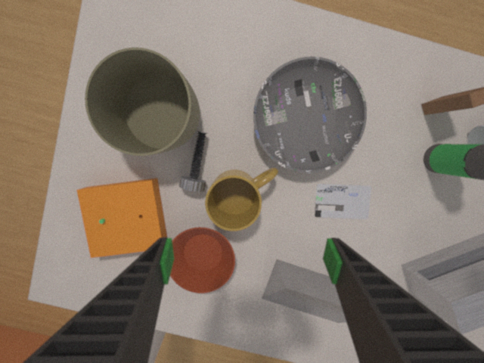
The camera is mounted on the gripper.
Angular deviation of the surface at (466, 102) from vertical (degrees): 0
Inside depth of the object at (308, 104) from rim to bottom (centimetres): 3.4
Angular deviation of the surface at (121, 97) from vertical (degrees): 4
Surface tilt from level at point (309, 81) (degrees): 35
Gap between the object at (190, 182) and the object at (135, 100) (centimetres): 0.4
